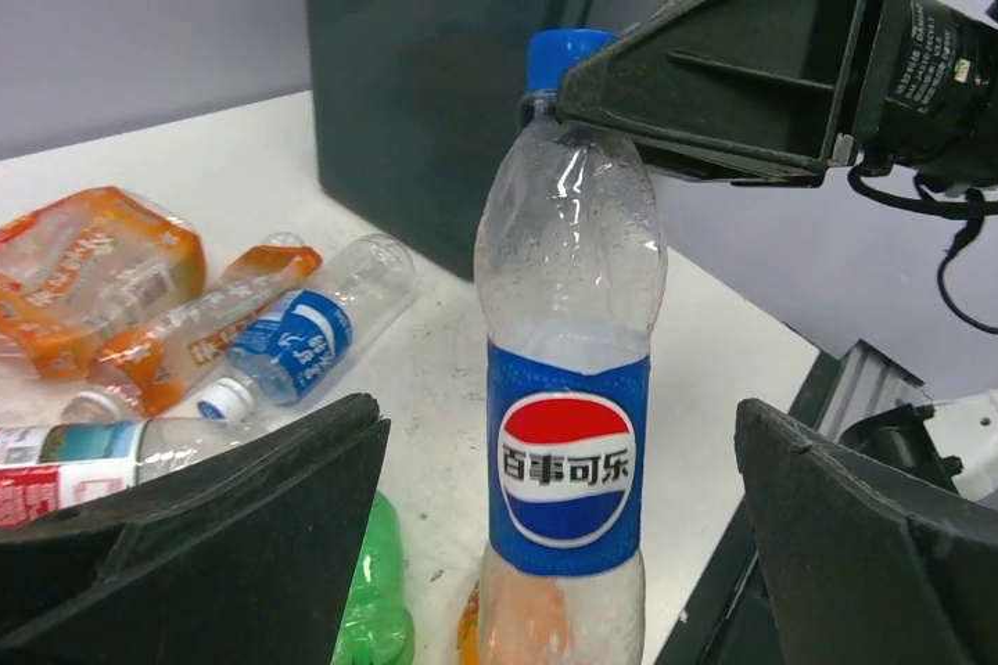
<question>Is the list [the green bottle at pixel x=377, y=631, the blue cap at pixel x=560, y=47] already sorted by image x from smallest to largest, with x growing rightward?</question>
<answer>Yes</answer>
<question>Treating the image as a 2D array with row 0 at the bottom, is the green bottle at pixel x=377, y=631 in a higher-numbered row than the blue cap at pixel x=560, y=47?</question>
<answer>No</answer>
<question>Coming at the green bottle at pixel x=377, y=631 from the side opposite the gripper: is that from the right or left in the image?</question>
<answer>Left</answer>
